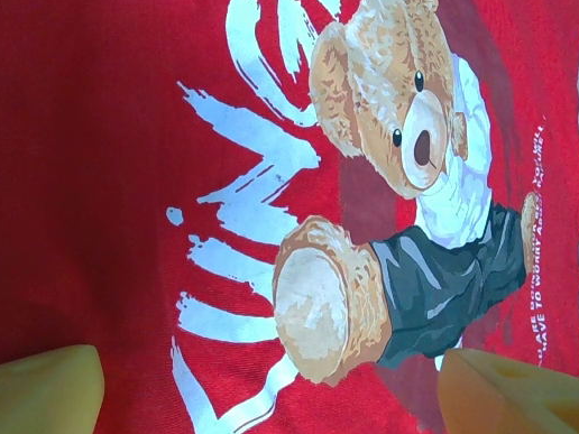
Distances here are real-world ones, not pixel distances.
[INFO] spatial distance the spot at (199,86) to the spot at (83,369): 3.0 inches
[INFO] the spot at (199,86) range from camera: 4.7 inches
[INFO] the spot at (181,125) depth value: 4.5 inches
